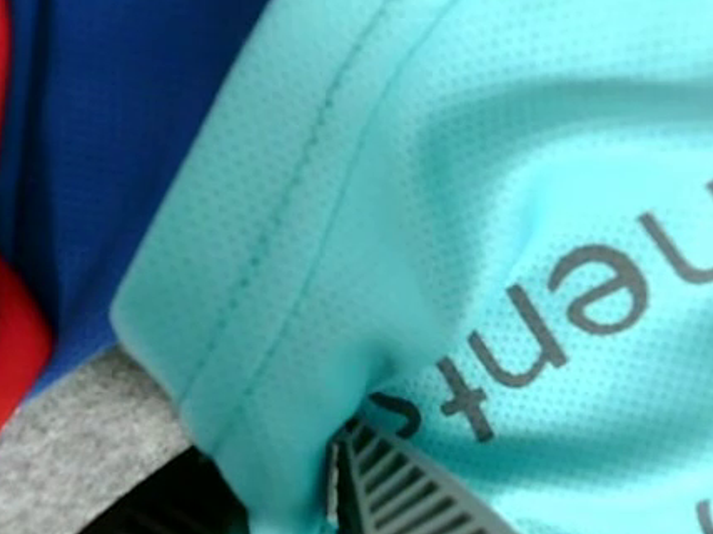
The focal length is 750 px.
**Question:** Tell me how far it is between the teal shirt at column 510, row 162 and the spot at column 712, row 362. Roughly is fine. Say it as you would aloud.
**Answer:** Four centimetres

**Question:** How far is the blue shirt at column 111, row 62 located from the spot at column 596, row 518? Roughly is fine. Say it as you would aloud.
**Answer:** Ten centimetres

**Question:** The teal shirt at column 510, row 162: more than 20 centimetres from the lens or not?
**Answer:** Nope

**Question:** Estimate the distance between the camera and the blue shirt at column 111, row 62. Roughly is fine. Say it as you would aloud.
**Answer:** Ten centimetres

